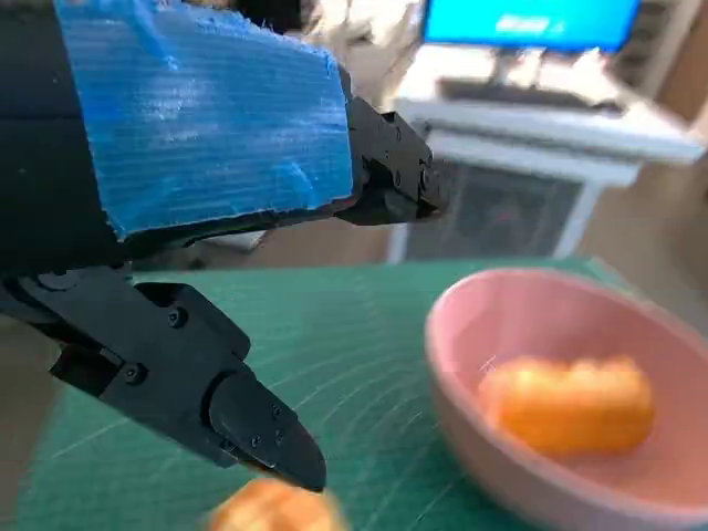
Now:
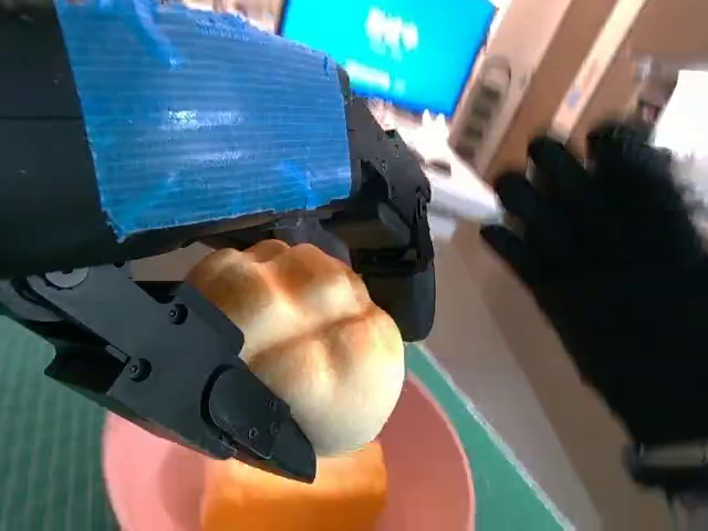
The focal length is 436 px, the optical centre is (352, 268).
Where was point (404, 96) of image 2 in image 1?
[563, 38]
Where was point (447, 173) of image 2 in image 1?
[618, 112]
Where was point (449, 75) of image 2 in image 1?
[618, 0]
